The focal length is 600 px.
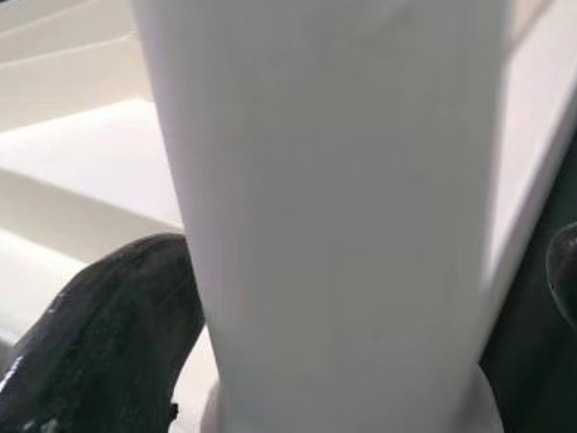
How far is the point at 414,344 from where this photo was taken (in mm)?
70

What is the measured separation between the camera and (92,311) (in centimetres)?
7.1

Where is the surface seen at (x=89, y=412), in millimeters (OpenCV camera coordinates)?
(-20, 20, 64)

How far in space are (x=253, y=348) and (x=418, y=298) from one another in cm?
2.1

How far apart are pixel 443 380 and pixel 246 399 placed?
0.03 metres

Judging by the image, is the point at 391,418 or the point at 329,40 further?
the point at 391,418

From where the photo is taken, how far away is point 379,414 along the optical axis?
74mm

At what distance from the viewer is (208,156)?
6.3cm

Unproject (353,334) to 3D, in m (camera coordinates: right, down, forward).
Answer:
(0.007, 0.013, 0.068)

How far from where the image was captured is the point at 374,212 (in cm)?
6.0

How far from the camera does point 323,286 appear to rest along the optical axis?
65mm

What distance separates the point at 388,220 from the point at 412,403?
0.03 metres

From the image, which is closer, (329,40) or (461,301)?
(329,40)

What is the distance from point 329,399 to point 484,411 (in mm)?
28

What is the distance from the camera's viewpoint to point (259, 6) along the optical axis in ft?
0.17

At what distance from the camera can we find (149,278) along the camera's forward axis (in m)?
0.08

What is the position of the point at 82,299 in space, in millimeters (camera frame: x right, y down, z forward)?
(-24, 10, 72)

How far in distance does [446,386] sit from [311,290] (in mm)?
25

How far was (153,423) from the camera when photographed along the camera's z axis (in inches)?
2.95
